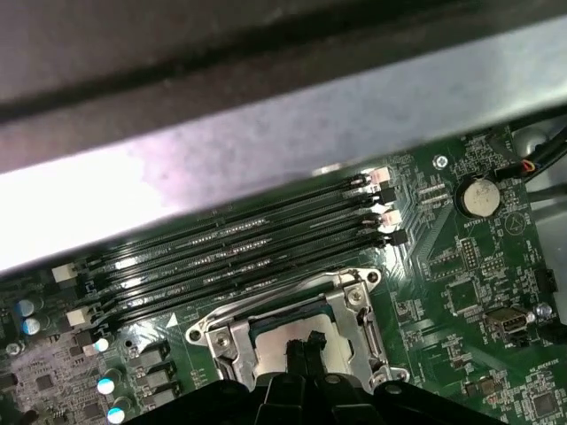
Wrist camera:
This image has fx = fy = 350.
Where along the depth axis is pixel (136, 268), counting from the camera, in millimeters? around 170 mm
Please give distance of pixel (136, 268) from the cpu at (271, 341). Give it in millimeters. around 75 mm
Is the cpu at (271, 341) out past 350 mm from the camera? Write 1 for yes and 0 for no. 0
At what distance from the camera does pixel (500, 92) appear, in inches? around 1.1 in
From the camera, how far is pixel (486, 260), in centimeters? around 19.0 cm
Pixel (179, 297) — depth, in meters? around 0.173 m
